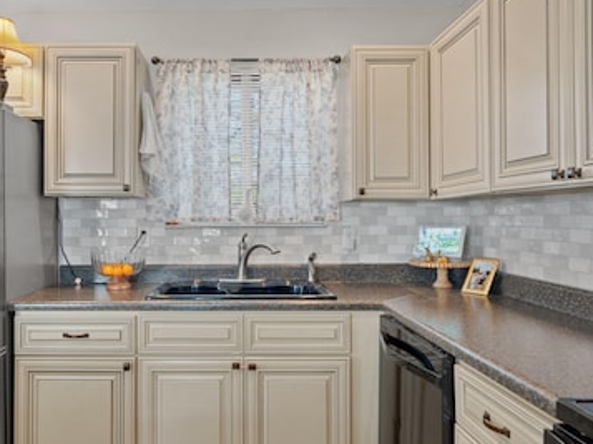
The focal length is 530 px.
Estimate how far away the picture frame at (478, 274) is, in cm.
258.2
